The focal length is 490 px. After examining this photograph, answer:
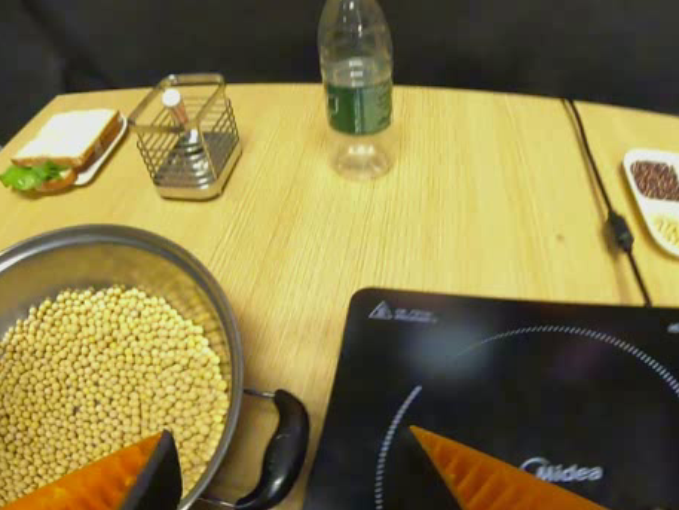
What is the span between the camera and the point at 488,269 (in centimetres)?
35.4

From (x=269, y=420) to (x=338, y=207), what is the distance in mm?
220

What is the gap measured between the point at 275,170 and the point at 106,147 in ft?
0.676

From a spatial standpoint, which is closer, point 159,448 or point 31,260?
point 159,448

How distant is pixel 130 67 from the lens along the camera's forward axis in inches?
21.83

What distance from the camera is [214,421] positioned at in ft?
0.798

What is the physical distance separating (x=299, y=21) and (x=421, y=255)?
1.109 ft

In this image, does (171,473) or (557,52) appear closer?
(171,473)

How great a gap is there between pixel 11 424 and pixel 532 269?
0.397 meters

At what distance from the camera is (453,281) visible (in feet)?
1.140

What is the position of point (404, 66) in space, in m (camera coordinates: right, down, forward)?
(0.083, -0.252, 0.520)

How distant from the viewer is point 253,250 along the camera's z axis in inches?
15.17

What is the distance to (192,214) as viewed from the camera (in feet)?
1.360

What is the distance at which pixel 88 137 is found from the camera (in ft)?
1.491

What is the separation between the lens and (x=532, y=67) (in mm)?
490

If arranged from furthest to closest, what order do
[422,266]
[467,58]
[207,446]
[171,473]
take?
[467,58], [422,266], [207,446], [171,473]

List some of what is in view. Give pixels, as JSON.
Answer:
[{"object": "cooktop", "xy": [547, 388]}, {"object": "pot", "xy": [72, 359]}]

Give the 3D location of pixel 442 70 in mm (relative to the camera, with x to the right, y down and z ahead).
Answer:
(127, -245, 517)
